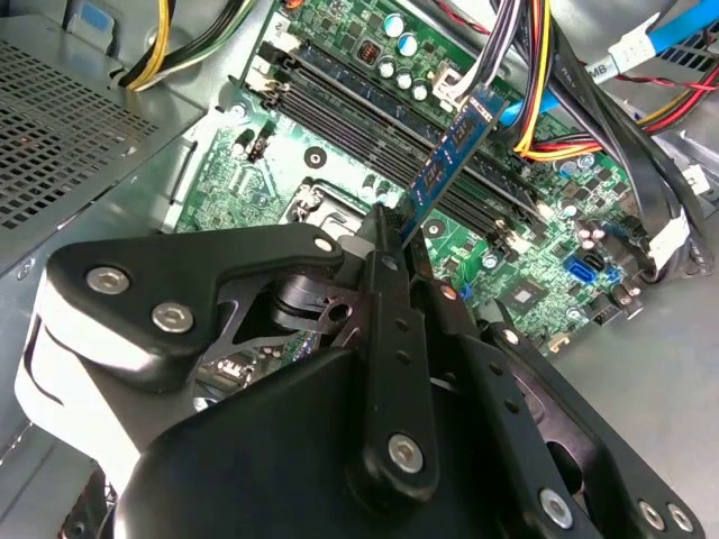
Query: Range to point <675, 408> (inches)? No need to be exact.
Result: 8
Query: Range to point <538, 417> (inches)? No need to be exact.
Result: 4
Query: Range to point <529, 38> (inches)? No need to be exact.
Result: 6
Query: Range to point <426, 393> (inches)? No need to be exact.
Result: 3
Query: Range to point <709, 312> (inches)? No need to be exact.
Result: 8
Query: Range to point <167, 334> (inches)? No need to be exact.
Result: 3
